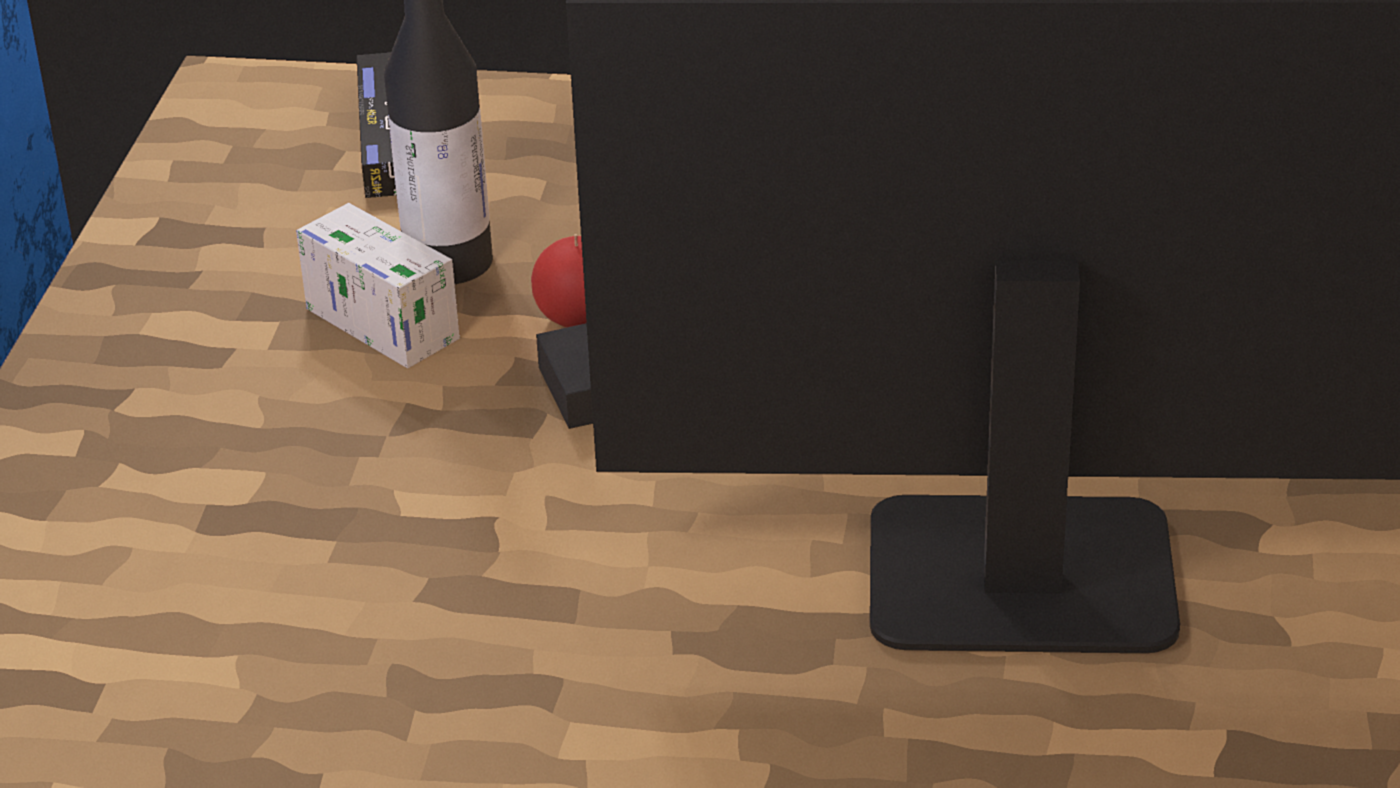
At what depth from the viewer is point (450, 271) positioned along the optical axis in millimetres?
2303

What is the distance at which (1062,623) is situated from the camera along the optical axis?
6.627 ft

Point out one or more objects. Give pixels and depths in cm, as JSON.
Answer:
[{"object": "monitor", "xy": [994, 273], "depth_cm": 191.9}]

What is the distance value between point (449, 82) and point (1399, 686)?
888 mm

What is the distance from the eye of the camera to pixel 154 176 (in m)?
2.567

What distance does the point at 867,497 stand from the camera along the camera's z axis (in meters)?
2.159

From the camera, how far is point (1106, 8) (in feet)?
5.894

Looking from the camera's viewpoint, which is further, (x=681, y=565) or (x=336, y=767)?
(x=681, y=565)

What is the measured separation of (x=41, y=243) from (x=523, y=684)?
104.6 centimetres

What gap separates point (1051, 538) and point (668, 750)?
0.314 meters

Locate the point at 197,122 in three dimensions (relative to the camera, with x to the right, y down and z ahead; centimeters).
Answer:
(-46.6, -25.2, 264.2)

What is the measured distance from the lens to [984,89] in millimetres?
1836

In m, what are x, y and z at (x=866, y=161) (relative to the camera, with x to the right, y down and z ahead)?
(0.109, -0.153, 1.872)

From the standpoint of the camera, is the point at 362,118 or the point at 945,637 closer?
the point at 945,637

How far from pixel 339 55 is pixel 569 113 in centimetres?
146.8

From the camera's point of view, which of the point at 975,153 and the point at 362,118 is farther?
the point at 362,118

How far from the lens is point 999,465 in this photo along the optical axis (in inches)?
78.00

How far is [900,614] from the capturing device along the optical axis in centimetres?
203.3
